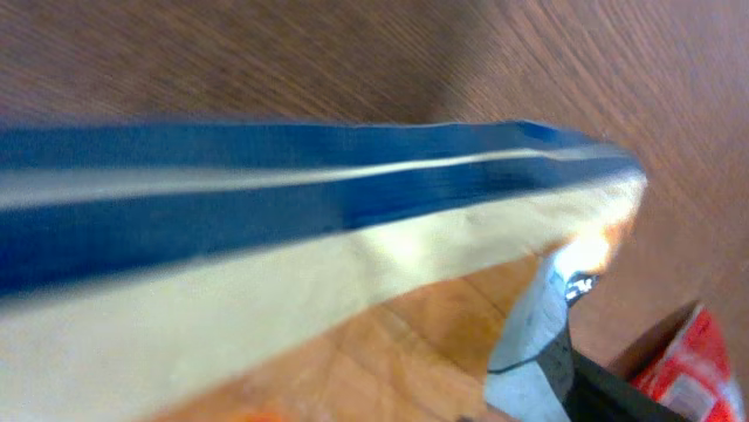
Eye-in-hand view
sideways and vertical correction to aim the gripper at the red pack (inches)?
That's 8.2 inches to the right and 5.3 inches down.

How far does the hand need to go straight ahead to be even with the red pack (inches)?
Looks like 4.3 inches.

